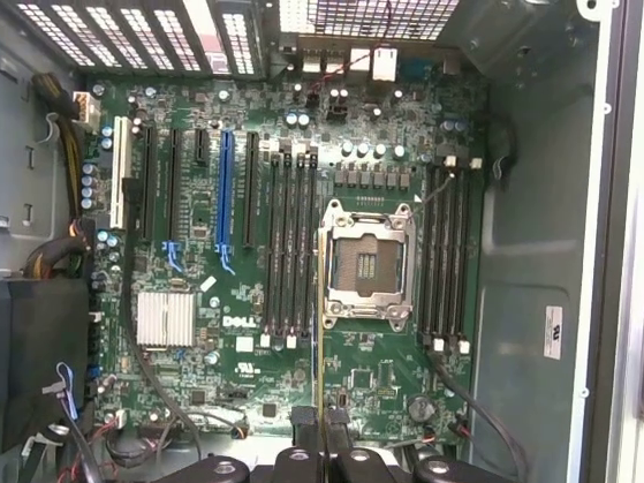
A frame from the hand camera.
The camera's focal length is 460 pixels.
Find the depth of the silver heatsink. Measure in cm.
about 35.9 cm
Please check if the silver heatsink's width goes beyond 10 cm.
no
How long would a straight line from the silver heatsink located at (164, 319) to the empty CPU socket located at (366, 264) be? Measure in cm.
about 16.7 cm
